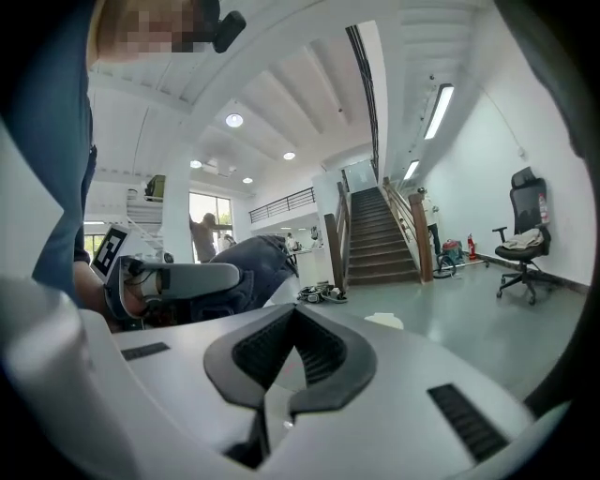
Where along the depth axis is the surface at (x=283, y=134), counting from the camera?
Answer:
538 centimetres
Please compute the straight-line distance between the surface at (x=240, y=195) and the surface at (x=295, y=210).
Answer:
373 centimetres
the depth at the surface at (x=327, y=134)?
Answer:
595 centimetres
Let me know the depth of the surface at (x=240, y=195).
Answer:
808 centimetres
